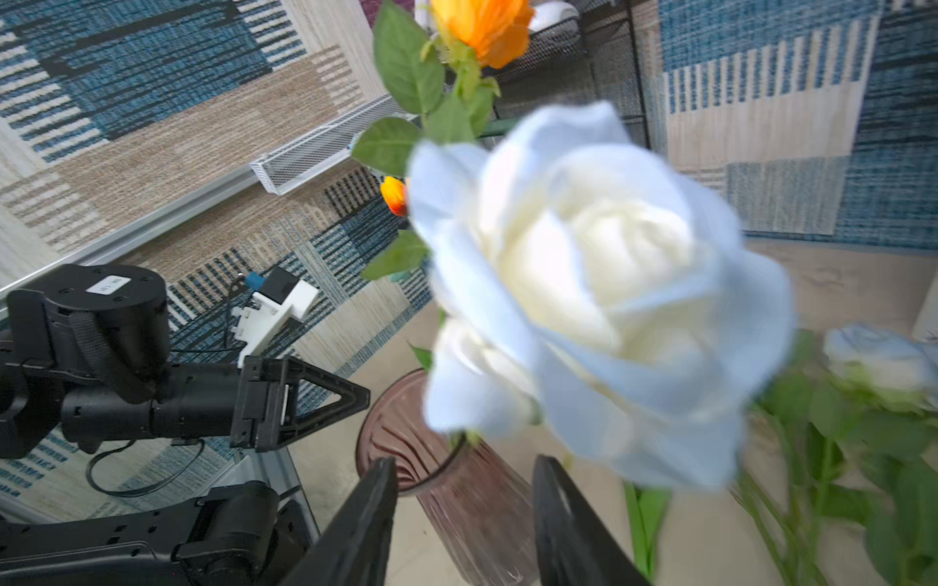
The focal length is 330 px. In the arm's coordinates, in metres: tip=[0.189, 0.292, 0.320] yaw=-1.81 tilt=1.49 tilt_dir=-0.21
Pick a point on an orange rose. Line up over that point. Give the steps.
Orange rose: at (482, 25)
Going straight down, the gripper lands: below the picture
Error right in the picture ≈ 0.053 m
Error up in the picture ≈ 0.186 m
Picture right, in the arm's axes = (cos(yaw), sin(yaw)) = (cos(-1.81), sin(-1.81)) = (-0.237, -0.972)
Picture up, in the arm's axes = (-sin(yaw), cos(yaw)) = (0.972, -0.237)
Move = error right × picture right + error up × picture up = 0.053 × (-0.237, -0.972) + 0.186 × (0.972, -0.237) = (0.168, -0.096) m
Target = tip + move = (0.189, 0.292) + (0.168, -0.096) = (0.357, 0.196) m
Length of the move = √(0.168² + (-0.096)²) = 0.193 m
Lined up already (within 0.02 m)? 0.193 ≥ 0.02, so no
